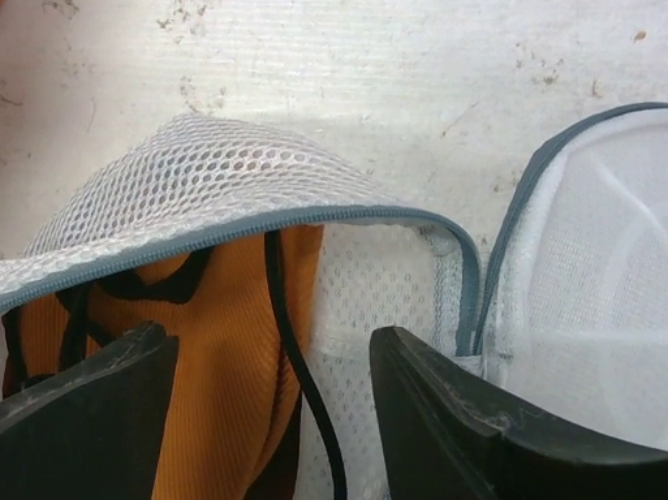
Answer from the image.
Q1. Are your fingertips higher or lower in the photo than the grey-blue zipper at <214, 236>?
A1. lower

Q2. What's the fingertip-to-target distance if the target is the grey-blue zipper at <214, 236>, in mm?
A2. 34

